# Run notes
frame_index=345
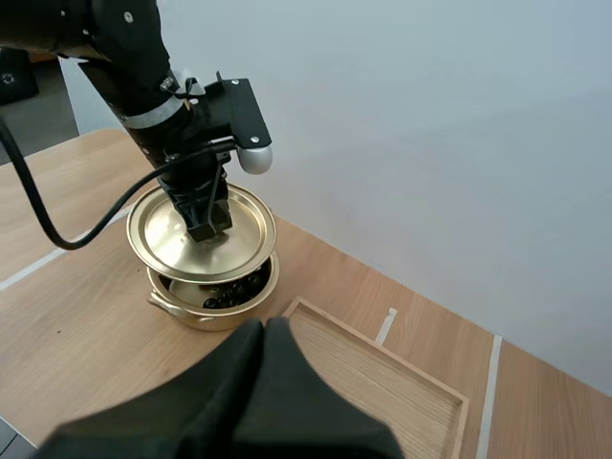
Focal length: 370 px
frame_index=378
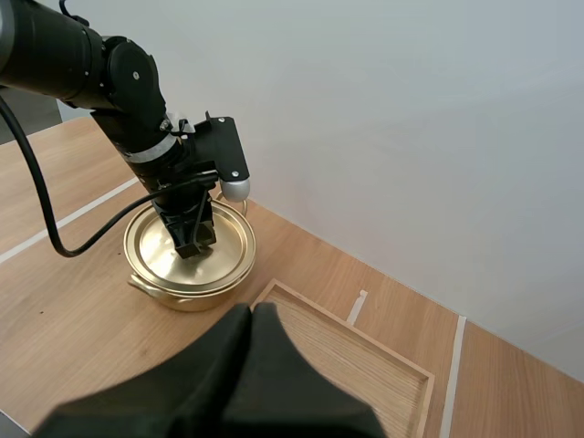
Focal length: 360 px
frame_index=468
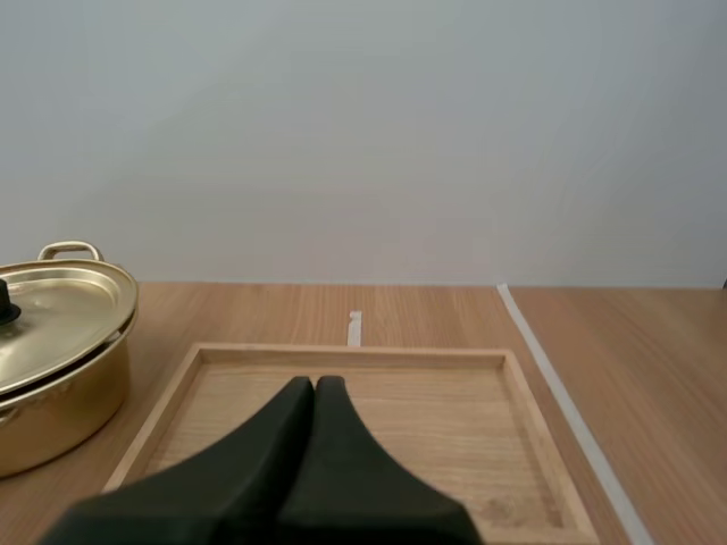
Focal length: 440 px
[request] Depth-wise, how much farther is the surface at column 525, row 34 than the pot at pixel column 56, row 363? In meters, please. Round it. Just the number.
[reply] 0.13
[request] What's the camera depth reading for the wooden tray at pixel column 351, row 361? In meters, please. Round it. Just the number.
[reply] 0.35
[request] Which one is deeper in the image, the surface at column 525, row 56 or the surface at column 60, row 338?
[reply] surface at column 525, row 56
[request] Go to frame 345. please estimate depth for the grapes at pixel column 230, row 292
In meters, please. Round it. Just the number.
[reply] 0.45
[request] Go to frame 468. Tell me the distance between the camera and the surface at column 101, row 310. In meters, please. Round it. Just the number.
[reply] 0.31
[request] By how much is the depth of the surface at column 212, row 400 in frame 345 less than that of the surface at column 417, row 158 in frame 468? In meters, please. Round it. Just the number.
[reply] 0.37
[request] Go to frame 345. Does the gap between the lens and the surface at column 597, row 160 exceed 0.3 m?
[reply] yes
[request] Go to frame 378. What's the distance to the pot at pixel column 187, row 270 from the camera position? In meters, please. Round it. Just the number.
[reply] 0.44
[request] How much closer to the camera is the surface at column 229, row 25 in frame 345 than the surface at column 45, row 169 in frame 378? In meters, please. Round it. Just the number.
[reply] 0.08
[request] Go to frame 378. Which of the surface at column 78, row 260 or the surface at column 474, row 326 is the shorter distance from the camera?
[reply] surface at column 78, row 260
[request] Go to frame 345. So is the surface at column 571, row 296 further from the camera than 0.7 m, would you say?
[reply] no
